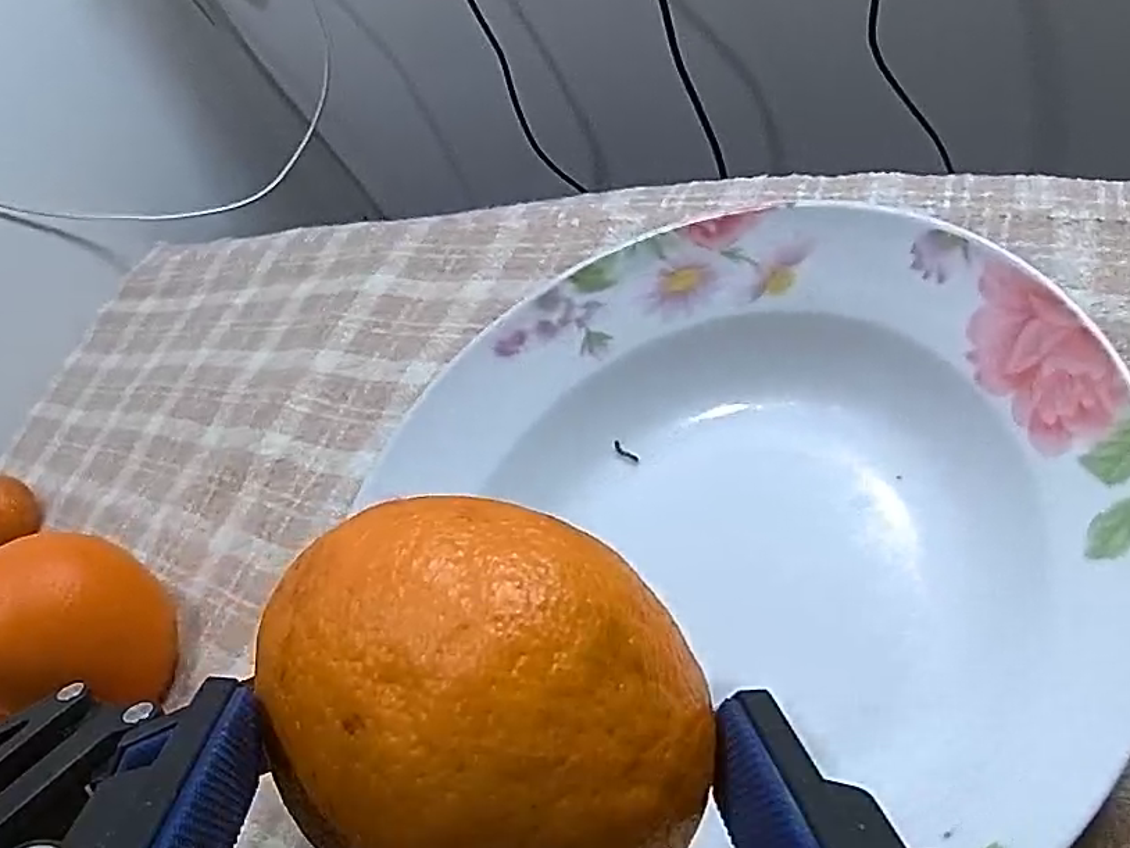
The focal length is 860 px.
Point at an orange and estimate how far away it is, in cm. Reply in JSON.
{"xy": [483, 704], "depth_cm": 9.6}
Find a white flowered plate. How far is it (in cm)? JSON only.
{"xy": [869, 453], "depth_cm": 17.5}
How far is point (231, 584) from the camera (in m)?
0.277
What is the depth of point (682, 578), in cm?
18.6
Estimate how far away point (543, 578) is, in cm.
10.4
